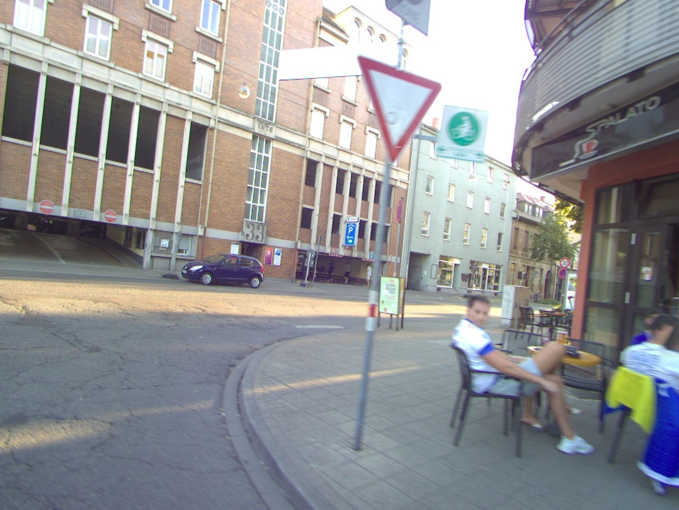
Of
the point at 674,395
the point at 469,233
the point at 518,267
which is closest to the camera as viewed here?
the point at 674,395

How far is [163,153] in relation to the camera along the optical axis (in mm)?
21586

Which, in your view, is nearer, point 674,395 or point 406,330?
point 674,395

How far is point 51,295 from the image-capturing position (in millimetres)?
9401

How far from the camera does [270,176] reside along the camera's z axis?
25905 mm

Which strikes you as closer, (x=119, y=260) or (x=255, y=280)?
(x=255, y=280)

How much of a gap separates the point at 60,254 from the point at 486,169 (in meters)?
23.9

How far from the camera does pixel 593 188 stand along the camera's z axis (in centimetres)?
818

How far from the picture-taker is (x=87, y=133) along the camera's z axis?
90.6 ft

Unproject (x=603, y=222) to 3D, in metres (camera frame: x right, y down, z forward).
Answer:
(4.83, -0.58, 7.93)

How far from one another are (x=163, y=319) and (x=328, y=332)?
142 inches

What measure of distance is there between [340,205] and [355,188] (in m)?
6.80

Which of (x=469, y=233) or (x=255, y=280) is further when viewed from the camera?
(x=469, y=233)

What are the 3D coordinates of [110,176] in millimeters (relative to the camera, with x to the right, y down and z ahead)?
(-11133, -3652, 19922)

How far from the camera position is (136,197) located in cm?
2077

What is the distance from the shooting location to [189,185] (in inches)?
889

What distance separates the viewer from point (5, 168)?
676 inches

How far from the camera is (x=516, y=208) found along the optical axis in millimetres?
48766

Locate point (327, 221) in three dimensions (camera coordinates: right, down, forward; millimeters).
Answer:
(-884, -2230, 29327)

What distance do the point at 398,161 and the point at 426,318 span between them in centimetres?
1272

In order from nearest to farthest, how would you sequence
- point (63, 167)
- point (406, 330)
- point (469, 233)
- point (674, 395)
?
point (674, 395), point (406, 330), point (63, 167), point (469, 233)

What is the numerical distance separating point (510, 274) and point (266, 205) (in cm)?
3234

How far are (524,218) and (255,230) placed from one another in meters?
34.5
